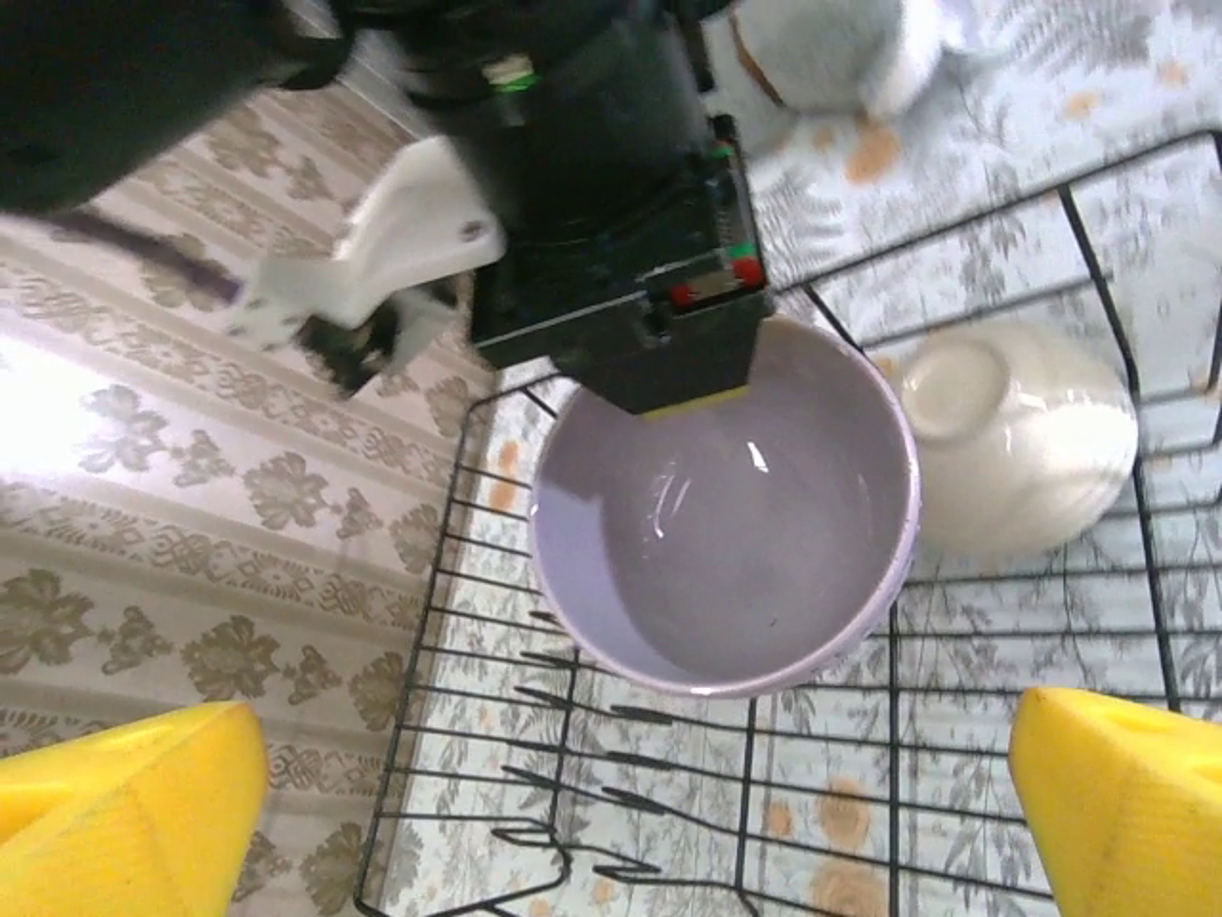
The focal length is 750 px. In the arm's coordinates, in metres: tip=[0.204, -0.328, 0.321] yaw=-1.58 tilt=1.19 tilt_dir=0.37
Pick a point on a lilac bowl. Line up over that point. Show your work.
Lilac bowl: at (724, 526)
Where the gripper would land: (1184, 871)
Error right in the image ≈ -0.066 m
Error up in the image ≈ 0.100 m
Image right, in the arm's axes = (cos(yaw), sin(yaw)) = (cos(-1.58), sin(-1.58)) = (-0.009, -1.000)
Image up, in the arm's axes = (-sin(yaw), cos(yaw)) = (1.000, -0.009)
Move = error right * image right + error up * image up = -0.066 * (-0.009, -1.000) + 0.100 * (1.000, -0.009) = (0.101, 0.065) m
Goal = tip + move = (0.204, -0.328) + (0.101, 0.065) = (0.305, -0.263) m
Length of the move = sqrt(0.101^2 + 0.065^2) = 0.120 m
Already lined up (within 0.02 m)? 0.120 >= 0.02, so no
